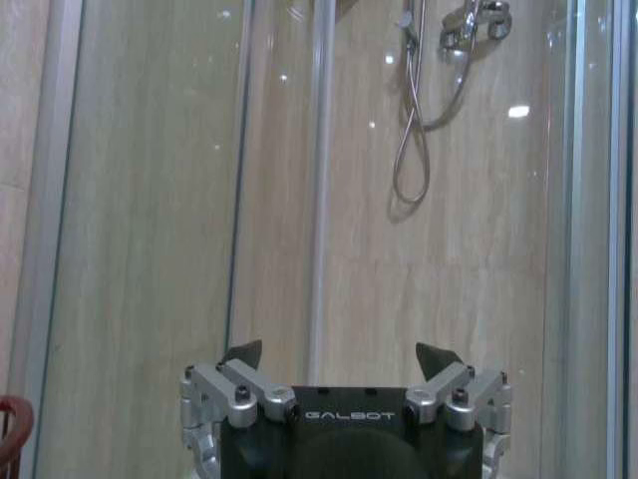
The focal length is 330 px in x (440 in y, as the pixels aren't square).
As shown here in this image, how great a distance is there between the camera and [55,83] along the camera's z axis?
1.902ft

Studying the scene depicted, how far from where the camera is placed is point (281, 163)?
113.8 cm

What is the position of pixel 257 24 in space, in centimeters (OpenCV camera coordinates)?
(-20.6, -50.9, 100.7)

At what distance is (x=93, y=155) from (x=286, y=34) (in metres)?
0.747

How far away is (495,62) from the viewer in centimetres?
106.8

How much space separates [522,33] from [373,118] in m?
0.511

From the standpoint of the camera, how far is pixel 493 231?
101.5cm

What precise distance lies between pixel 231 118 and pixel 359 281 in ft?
1.942

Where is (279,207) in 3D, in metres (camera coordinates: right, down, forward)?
(-0.155, -0.095, 1.133)

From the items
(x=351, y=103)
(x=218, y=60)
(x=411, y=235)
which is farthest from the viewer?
(x=351, y=103)

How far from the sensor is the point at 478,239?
3.376 ft

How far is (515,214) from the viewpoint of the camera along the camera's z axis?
996mm

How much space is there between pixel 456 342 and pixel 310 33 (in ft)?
3.316

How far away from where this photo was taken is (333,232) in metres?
1.236

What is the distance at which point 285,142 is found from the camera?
115.3cm

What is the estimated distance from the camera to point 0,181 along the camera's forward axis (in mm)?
522

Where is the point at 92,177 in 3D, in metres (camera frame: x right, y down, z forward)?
(-0.432, -0.093, 0.603)

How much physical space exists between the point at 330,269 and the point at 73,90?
0.843 metres

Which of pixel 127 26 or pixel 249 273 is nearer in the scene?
pixel 127 26

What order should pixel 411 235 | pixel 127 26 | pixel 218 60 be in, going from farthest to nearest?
1. pixel 411 235
2. pixel 218 60
3. pixel 127 26

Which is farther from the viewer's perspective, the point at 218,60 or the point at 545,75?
the point at 545,75

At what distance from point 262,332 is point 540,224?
34.93 inches

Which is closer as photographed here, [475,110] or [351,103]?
[475,110]
